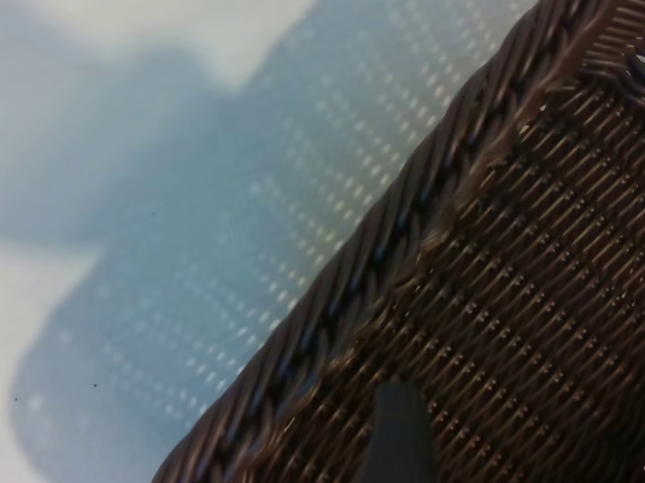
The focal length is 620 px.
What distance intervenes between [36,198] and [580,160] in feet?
0.684

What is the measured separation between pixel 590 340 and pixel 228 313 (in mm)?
145

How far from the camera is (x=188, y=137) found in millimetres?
223

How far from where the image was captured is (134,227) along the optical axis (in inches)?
8.64

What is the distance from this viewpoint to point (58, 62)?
0.213 m

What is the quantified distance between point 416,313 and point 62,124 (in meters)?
0.145

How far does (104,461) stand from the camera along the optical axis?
0.711 feet

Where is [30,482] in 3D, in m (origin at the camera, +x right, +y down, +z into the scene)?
(-0.096, 0.079, 0.210)

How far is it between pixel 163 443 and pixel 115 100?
0.121 metres

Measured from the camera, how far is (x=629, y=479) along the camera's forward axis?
0.847ft

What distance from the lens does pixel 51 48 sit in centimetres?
21.3

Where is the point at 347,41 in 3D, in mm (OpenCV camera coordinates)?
(10, -77, 236)

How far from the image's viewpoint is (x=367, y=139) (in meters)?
0.238

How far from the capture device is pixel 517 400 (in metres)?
0.248

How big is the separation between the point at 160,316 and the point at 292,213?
0.197 ft

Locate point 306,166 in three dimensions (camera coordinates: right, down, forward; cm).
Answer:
(-0.6, -2.8, 23.4)

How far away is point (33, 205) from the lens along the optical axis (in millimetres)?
212

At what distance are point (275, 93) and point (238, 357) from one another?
98mm
